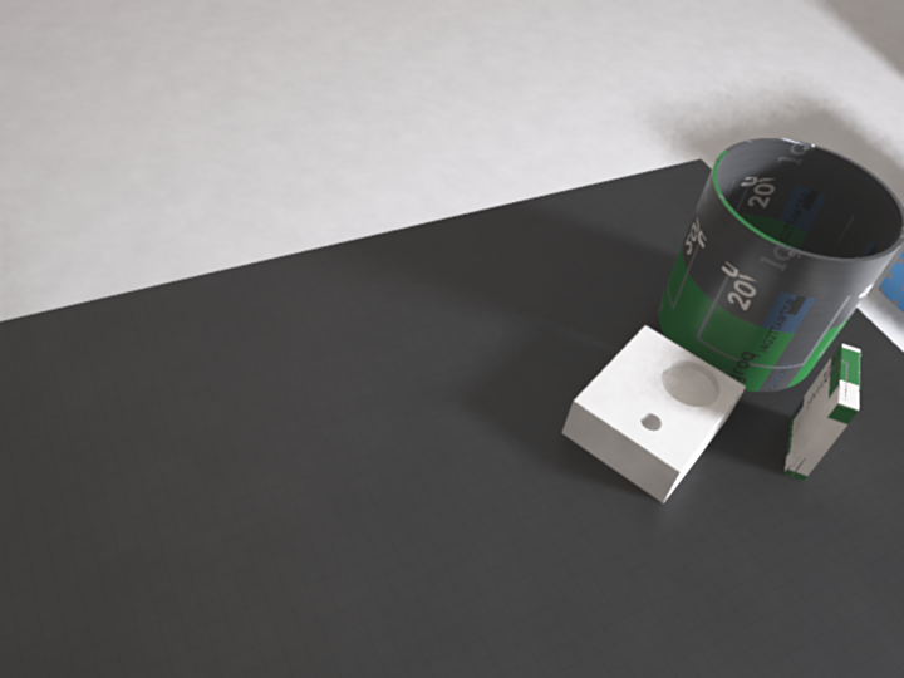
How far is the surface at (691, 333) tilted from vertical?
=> Approximately 2 degrees.
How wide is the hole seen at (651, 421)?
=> Approximately 0.6 inches.
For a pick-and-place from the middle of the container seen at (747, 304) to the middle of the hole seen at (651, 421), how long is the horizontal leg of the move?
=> Approximately 6.5 inches.
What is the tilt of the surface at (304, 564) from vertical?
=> Approximately 90 degrees.
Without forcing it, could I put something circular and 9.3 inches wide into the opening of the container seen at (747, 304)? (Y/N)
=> N.
